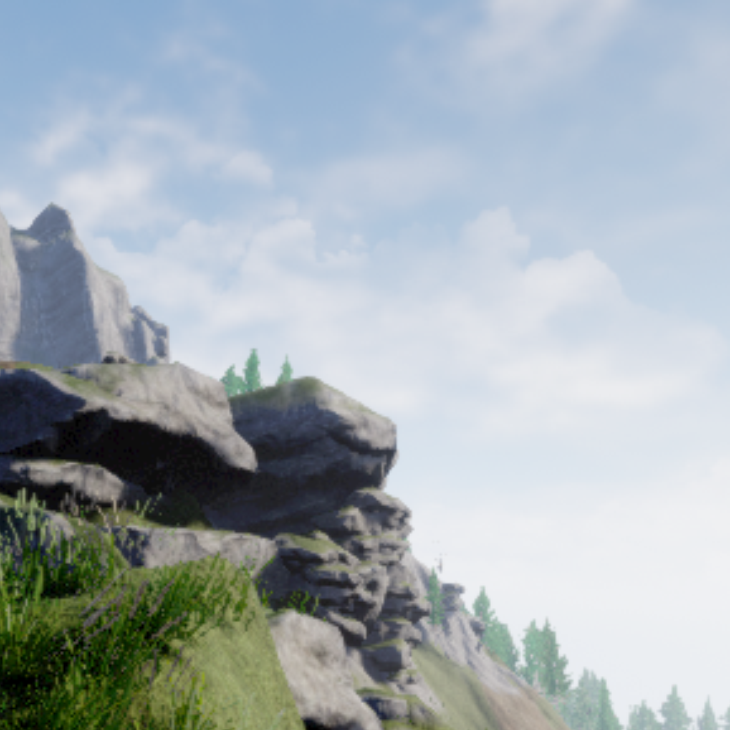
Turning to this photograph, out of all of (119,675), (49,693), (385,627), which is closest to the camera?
(49,693)

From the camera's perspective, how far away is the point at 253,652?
11936 mm

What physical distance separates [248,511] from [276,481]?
3598 mm

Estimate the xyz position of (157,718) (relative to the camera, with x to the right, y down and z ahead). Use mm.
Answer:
(-1893, 3154, 7222)

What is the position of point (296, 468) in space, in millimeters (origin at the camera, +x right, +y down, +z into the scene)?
(-6582, 9162, 72084)

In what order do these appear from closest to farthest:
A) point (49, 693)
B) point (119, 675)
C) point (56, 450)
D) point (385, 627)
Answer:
point (49, 693), point (119, 675), point (56, 450), point (385, 627)

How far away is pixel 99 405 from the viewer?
51797 mm

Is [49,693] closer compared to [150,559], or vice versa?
[49,693]

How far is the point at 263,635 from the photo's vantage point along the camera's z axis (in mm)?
13116

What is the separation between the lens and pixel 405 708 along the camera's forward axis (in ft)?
82.2

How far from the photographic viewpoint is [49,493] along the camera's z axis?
5069 cm

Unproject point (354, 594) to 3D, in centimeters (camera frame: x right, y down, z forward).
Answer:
(-156, 1852, 6804)

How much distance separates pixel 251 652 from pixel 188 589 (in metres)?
3.61

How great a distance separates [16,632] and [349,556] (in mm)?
64049

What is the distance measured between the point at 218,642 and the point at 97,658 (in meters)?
3.78

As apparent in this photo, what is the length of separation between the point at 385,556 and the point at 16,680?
71.1m

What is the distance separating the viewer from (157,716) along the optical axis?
686cm

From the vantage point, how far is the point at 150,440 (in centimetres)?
5773

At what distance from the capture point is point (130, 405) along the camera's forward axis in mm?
55641

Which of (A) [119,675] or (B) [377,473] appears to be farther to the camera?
(B) [377,473]

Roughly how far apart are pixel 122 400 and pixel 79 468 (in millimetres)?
6101

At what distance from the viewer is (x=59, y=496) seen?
169 ft

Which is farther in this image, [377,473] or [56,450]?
[377,473]
